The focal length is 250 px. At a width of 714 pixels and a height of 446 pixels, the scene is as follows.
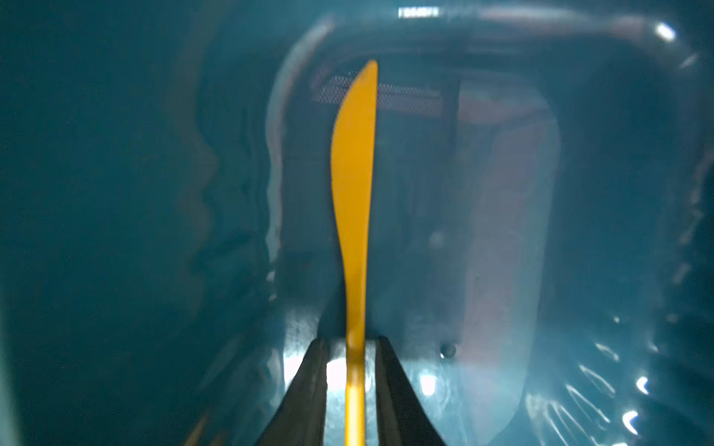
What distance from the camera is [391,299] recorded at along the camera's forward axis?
0.303ft

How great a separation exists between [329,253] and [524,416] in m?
0.096

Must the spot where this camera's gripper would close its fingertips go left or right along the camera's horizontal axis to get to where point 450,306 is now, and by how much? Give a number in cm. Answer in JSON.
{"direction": "right", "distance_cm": 3.8}

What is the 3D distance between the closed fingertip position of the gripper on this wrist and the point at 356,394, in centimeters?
1.5

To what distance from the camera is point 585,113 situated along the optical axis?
0.076m

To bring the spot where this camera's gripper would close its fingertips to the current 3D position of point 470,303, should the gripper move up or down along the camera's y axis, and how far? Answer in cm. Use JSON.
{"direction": "up", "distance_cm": 2.0}

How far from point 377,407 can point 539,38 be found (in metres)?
0.117

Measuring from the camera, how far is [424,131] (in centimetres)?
8.2

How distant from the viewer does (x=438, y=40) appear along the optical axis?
0.076 m

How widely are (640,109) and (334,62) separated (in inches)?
3.65

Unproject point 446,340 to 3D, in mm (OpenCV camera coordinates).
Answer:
(36, 44, 94)

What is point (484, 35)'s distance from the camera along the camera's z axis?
2.94 inches

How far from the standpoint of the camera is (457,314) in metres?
0.092

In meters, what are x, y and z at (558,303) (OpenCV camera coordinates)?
(0.073, 0.029, 0.088)

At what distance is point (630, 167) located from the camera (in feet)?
0.254

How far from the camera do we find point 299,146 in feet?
0.278

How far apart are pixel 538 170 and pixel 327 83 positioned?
7.3 cm

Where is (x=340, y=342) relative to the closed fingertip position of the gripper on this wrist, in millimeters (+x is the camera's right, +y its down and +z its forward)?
(-3, -4, 2)

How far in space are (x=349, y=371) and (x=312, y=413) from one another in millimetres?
26

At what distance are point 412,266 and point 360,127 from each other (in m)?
0.049

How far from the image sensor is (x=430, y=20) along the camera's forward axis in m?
0.075

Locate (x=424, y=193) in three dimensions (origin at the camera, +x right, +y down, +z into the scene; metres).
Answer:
(0.025, -0.006, 0.085)
